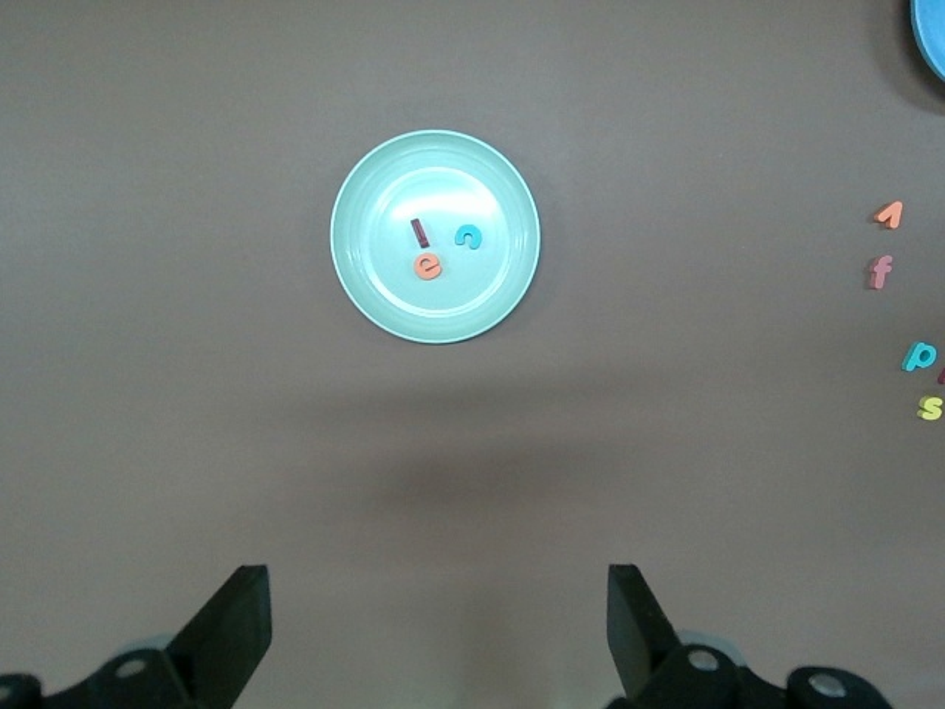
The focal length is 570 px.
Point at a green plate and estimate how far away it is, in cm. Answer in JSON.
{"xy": [369, 191], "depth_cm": 54.6}
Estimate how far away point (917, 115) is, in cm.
54.8
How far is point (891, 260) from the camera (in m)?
0.569
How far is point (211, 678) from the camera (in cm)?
11.8
